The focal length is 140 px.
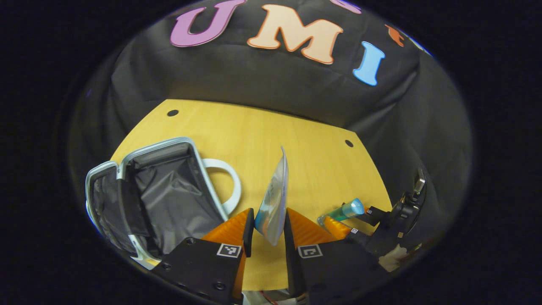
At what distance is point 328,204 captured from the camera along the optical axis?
0.342 m

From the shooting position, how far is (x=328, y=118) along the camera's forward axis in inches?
24.14

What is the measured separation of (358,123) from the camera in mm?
633

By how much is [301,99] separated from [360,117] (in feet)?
1.209

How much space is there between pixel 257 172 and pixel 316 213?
0.204m

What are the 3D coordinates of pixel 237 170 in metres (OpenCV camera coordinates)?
(-0.091, 0.048, 0.349)

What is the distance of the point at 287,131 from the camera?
1.729 feet

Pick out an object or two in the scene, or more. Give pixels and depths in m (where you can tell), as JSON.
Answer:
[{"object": "open suitcase", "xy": [161, 195], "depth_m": 0.225}, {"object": "thin blue-and-white sachet", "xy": [275, 199]}, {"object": "pale ribbed plastic suitcase", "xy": [127, 161]}]

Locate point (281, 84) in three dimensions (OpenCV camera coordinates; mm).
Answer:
(41, -321, 475)

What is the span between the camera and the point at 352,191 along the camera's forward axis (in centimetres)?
39.4

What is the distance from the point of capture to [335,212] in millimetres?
240

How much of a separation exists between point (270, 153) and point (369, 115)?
63.0cm

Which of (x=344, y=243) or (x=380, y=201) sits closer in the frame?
(x=344, y=243)

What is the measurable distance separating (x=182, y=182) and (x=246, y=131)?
287 mm

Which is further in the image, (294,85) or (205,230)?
(294,85)

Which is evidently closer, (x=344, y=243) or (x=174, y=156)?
(x=344, y=243)

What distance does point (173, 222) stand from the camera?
0.197 meters

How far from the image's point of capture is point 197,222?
219mm
